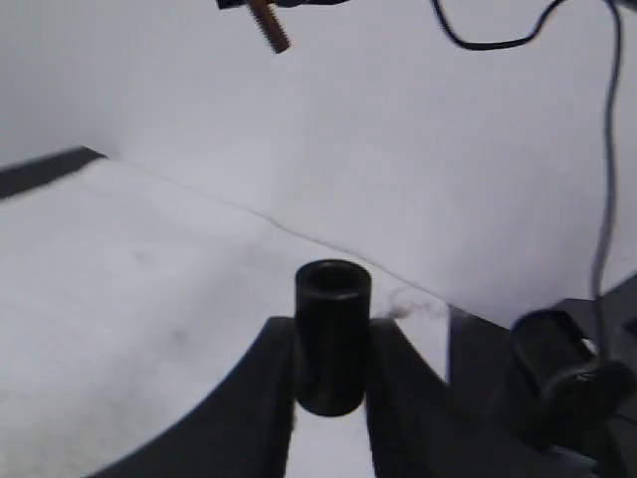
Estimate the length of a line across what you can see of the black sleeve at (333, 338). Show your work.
Real span ≈ 3.6 cm
Edges: (333, 259), (333, 416)
Span in the image = 416 - 259 = 157 px
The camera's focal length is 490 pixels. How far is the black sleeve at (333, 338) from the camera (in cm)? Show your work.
Distance = focal length * real span / span in the image = 490 * 3.6 / 157 = 11.2 cm
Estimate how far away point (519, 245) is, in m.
0.691
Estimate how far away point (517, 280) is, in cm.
71.7
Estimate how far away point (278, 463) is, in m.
0.095
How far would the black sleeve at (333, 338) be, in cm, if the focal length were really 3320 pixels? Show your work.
Distance = focal length * real span / span in the image = 3320 * 3.6 / 157 = 76.1 cm
